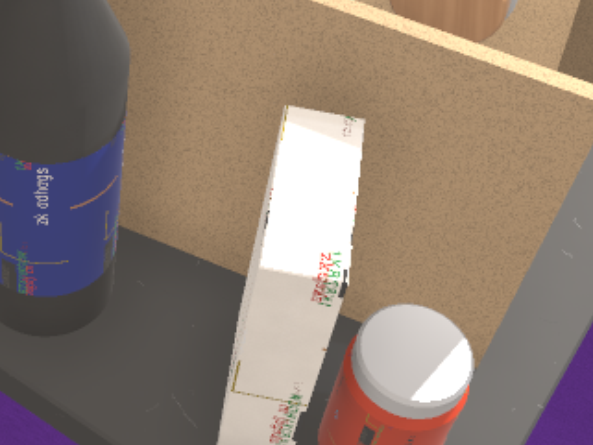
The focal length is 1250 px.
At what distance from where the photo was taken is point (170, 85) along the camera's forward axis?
24.89 inches

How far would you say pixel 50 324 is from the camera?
2.218 ft

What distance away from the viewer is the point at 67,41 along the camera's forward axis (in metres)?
0.526

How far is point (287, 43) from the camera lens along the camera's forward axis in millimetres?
583

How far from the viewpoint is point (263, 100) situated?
0.617 m

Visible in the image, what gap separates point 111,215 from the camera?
63.6 cm

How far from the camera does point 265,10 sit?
1.876 ft
